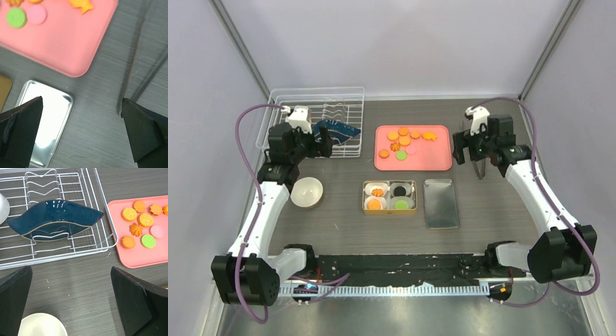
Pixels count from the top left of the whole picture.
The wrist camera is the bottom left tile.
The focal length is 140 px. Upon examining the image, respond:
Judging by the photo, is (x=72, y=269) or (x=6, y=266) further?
(x=72, y=269)

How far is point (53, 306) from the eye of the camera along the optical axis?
1.106 ft

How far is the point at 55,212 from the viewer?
255 millimetres

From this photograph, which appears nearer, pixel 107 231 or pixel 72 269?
pixel 72 269

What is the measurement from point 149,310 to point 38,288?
0.31 metres

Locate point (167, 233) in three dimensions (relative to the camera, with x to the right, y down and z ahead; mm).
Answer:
(264, -58, 452)

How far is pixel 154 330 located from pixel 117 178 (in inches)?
20.52

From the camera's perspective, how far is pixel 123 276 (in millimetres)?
117

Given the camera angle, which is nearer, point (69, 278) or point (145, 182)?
point (69, 278)

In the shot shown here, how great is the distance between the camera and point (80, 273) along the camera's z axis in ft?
1.22

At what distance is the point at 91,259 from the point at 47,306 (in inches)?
6.62

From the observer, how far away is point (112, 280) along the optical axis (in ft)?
0.48

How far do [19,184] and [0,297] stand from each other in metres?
0.44

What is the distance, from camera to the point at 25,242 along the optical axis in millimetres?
365

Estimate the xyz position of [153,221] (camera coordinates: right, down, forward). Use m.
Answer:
(0.224, -0.097, 0.457)

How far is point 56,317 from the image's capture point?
33.1cm

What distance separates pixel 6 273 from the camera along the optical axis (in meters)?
0.34
